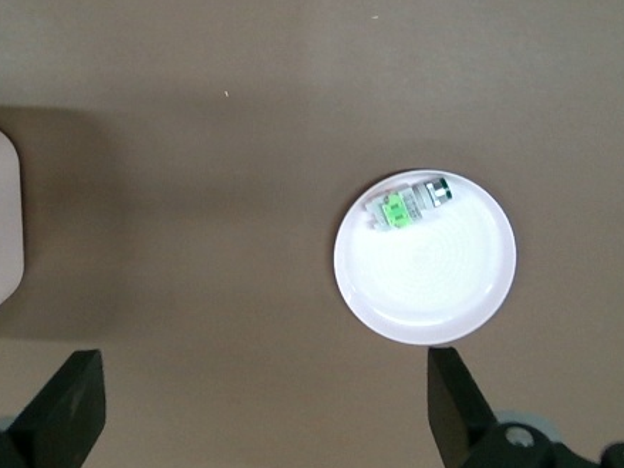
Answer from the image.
[request] Left or right: where is the pink plate at 427,278 relative to the jaws?
[reply] Right.
[request] the depth at the pink plate at 427,278? I need it in centimeters. Roughly is fine.
[reply] 58 cm.
